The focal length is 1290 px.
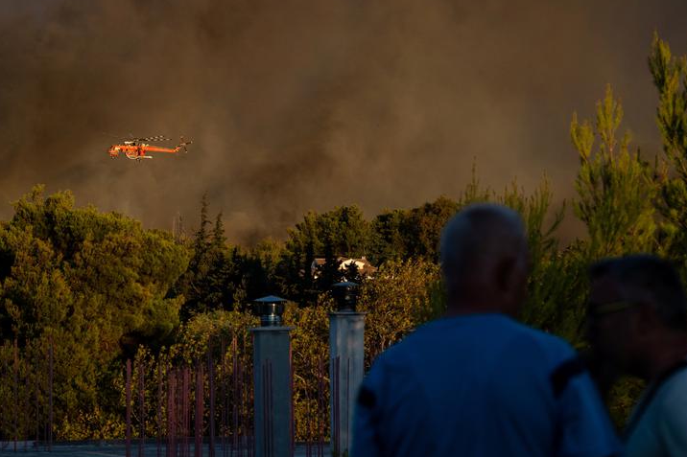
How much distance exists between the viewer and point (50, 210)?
38857 mm

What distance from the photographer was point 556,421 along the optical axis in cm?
225

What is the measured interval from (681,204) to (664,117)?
76 cm

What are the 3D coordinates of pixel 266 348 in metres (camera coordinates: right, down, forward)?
(-0.71, 1.10, 11.86)

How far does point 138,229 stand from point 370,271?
739 centimetres

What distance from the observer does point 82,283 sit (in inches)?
1421

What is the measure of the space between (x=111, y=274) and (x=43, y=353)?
14.1ft

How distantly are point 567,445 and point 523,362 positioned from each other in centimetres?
16

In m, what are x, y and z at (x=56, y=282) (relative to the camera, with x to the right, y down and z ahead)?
(-7.74, 1.45, 34.59)

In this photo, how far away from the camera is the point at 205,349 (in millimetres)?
32982

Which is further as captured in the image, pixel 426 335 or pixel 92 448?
pixel 92 448

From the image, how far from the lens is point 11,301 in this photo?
3427 cm

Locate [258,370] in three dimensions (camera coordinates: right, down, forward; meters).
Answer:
(-0.78, 1.30, 11.82)

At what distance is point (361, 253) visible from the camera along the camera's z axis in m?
46.0

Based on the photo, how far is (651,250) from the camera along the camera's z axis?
948cm

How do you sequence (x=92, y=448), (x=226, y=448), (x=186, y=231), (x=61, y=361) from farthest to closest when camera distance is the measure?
(x=186, y=231)
(x=61, y=361)
(x=92, y=448)
(x=226, y=448)

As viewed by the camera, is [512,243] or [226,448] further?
[226,448]

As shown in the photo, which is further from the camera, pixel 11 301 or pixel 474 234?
pixel 11 301

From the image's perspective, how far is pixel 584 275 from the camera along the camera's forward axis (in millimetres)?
8225

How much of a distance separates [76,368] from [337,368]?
22.6 m

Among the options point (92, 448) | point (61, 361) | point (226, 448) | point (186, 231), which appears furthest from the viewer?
point (186, 231)

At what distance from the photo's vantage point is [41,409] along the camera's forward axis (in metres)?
30.4

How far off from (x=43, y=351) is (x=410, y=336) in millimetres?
31282
